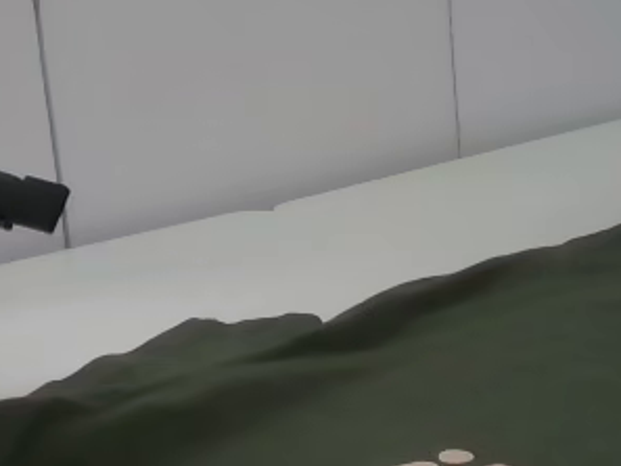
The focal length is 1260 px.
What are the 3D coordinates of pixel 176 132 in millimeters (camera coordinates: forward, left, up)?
(996, 106, 79)

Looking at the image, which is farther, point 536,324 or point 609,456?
point 536,324

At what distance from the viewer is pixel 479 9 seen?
1.148 metres

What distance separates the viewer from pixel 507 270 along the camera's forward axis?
73.9 centimetres

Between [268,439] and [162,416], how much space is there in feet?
0.155

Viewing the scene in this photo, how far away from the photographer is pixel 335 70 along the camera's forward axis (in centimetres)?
107.2

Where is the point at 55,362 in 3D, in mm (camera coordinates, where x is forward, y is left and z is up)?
(674, 136, -69)

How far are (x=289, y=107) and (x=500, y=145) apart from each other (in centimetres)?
23.5

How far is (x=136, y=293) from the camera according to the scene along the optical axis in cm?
79.4

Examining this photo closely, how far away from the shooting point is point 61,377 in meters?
0.650

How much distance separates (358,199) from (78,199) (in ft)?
0.724

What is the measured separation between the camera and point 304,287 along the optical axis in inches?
30.53

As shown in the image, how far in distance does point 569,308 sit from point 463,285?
0.205ft

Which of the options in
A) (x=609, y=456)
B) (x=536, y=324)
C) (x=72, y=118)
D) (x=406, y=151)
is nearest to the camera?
(x=609, y=456)

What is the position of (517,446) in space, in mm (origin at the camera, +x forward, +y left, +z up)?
(510, -81, -83)

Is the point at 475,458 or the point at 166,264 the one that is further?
the point at 166,264

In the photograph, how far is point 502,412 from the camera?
0.545 meters

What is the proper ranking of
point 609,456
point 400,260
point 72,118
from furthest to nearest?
point 72,118 > point 400,260 > point 609,456

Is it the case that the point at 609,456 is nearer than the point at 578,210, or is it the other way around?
the point at 609,456

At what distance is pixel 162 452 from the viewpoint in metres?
0.524

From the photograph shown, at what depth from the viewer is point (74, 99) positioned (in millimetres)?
945

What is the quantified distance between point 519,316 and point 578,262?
9.9 centimetres

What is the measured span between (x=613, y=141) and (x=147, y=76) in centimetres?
43.7
